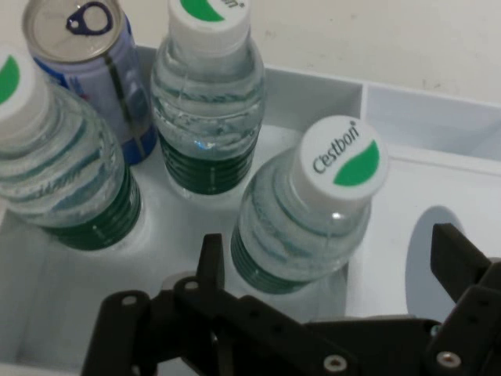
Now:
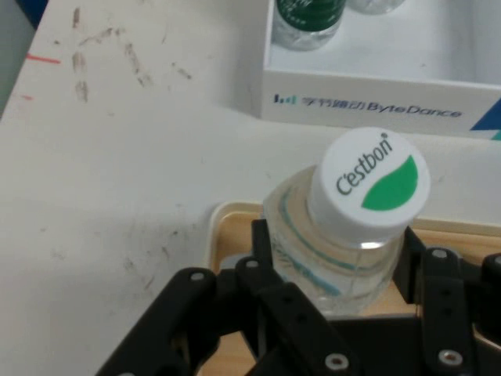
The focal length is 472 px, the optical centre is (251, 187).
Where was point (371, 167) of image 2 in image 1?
moved
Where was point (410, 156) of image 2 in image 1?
moved
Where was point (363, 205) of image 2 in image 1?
moved
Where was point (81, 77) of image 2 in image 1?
out of view
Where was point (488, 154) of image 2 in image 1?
out of view
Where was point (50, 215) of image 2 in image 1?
out of view
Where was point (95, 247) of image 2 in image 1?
out of view
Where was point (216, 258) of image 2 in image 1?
out of view
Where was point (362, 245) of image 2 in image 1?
moved
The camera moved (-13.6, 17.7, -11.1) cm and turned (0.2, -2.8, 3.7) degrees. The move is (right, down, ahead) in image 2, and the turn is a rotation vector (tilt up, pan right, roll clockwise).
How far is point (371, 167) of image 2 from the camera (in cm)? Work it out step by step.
Match in image 1: it moved, so can't triangulate
Depth by eye ≈ 14.4 cm
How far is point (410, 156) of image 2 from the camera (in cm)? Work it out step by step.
Match in image 1: it moved, so can't triangulate
Depth by eye ≈ 14.6 cm
